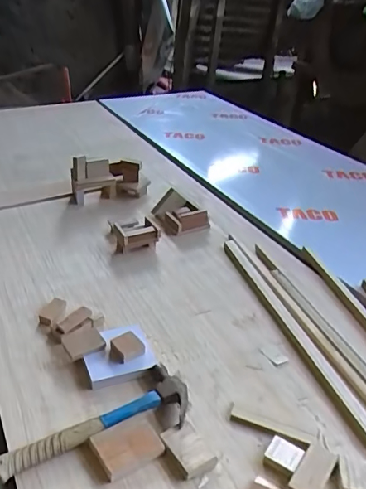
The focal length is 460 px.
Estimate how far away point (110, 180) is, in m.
1.197
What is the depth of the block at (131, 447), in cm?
61.8
